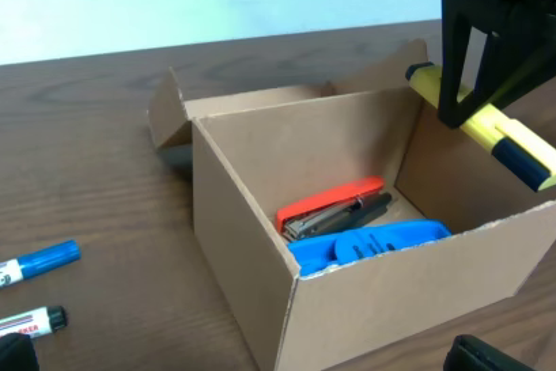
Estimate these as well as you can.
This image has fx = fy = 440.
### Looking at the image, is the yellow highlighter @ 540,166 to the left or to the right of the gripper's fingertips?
Right.

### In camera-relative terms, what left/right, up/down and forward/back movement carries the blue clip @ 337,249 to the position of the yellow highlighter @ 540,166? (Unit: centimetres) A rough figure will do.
10 cm to the right, 5 cm up and 6 cm back.

